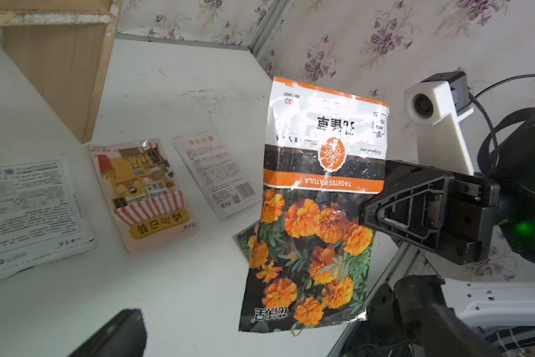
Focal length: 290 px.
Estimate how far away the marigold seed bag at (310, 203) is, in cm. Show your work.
True size ~ 17.5 cm
Opposite edges: (293, 329), (327, 89)
Apparent size = sqrt((327 - 293)**2 + (329 - 89)**2) = 242 px
Distance from the camera = focal length * true size / apparent size = 290 * 17.5 / 242 = 21.0 cm
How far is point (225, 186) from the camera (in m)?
0.55
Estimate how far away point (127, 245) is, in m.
0.39
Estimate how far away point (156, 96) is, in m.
0.59
